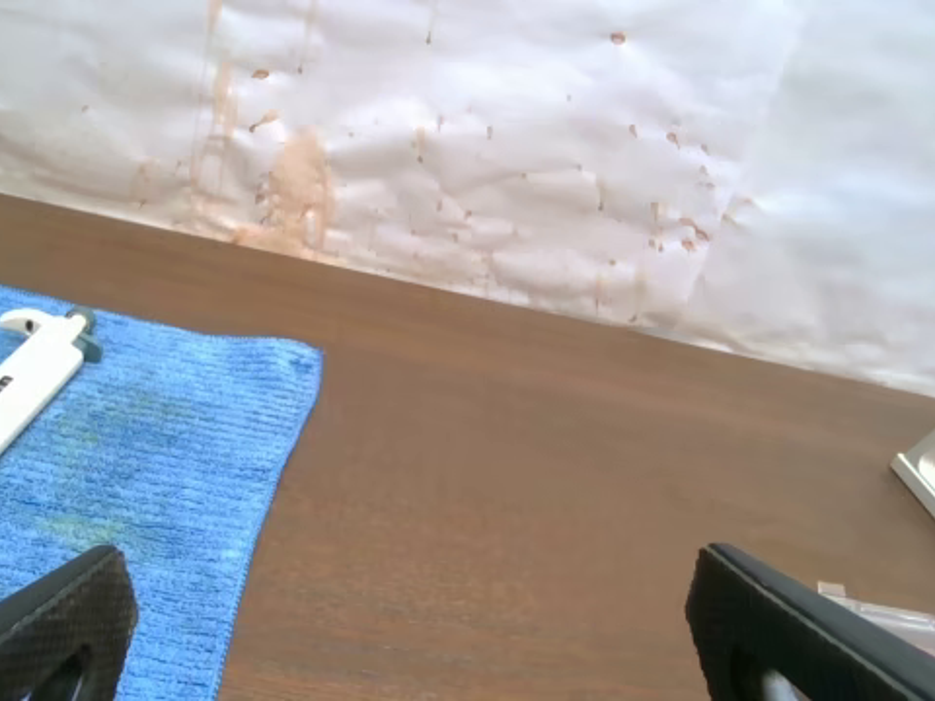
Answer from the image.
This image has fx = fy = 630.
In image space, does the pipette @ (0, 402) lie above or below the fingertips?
The pipette @ (0, 402) appears above the fingertips in the frame.
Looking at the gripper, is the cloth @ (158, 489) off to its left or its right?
Horizontally, the cloth @ (158, 489) is offset from the gripper to the left.
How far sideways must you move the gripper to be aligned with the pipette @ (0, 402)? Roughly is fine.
The side-to-side move that centers the gripper on the pipette @ (0, 402) is 9 inches left.
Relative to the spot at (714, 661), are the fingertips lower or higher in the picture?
The fingertips are higher in the picture.
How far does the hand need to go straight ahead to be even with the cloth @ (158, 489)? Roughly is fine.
Looking down the gripper's axis, the fingertips are behind the cloth @ (158, 489) by 7 inches.
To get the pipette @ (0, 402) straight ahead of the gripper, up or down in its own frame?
In the gripper's own frame, the vertical direction toward the pipette @ (0, 402) is down.
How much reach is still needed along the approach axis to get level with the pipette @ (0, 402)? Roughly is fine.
Moving straight along its axis, the tool tip reaches the level of the pipette @ (0, 402) after 8 inches.
